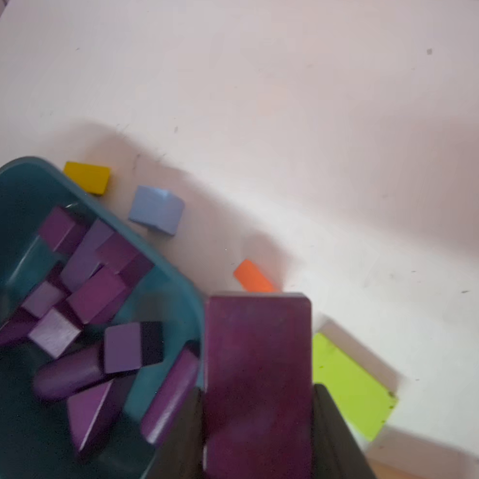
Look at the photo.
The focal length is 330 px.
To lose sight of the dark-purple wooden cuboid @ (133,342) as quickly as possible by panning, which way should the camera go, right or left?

right

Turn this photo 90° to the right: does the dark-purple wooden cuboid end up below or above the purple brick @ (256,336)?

above

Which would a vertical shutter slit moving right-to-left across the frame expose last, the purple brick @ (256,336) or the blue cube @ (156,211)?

the blue cube

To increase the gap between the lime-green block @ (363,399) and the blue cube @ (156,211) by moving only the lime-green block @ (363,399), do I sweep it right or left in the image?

right

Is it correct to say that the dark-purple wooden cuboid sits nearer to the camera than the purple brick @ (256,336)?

no

